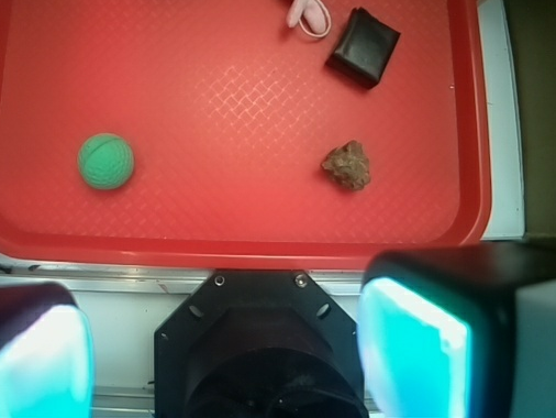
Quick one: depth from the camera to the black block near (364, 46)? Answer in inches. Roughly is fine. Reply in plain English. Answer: The distance between the lens and the black block near (364, 46) is 11 inches.
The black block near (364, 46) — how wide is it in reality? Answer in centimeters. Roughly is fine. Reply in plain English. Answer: Side to side, the width of the black block near (364, 46) is about 4 centimeters.
